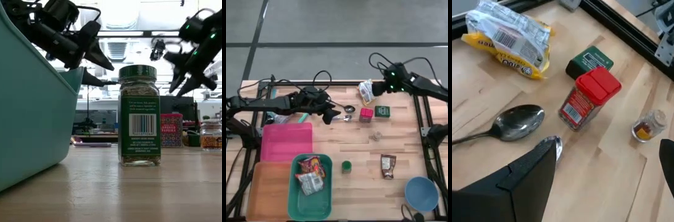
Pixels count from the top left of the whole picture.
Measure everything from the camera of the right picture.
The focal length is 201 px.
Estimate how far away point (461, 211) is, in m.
0.039
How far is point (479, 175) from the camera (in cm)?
22.3
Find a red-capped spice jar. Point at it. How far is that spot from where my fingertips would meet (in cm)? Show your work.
Where the fingertips would meet: pixel (609, 148), depth ≈ 11.0 cm
Red-capped spice jar: pixel (586, 98), depth ≈ 26.1 cm
Ahead = object depth − fingertip depth = 26.1 − 11.0 = 15.1 cm
Right of the fingertips ≈ -1.6 cm
Down from the fingertips ≈ -3.8 cm
Straight-line distance = √(ahead² + right² + down²) = √(15.1² + (-1.6)² + (-3.8)²) = 15.7 cm
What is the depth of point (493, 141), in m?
0.249
